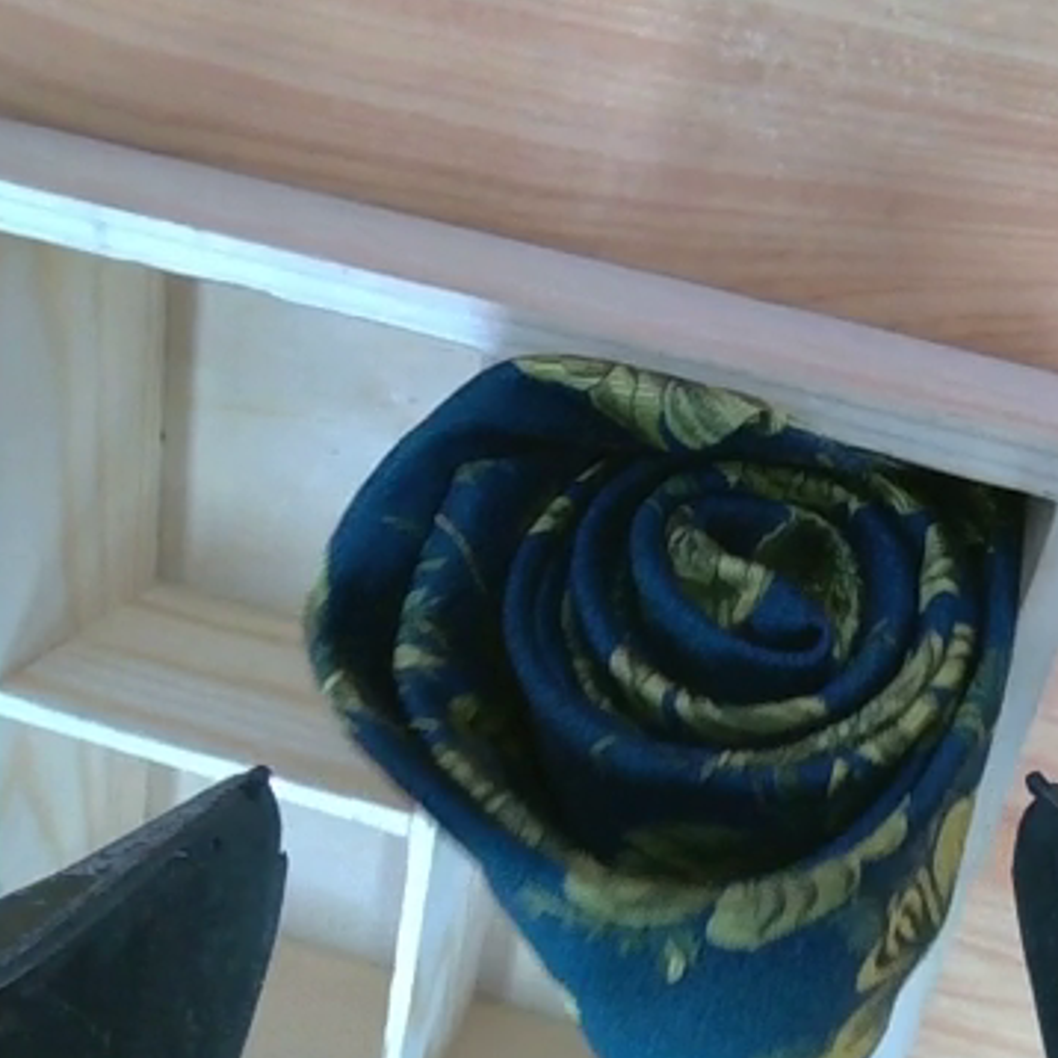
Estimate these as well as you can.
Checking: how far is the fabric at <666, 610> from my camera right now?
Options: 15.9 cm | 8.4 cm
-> 15.9 cm
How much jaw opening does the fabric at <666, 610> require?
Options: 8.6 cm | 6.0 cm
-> 8.6 cm
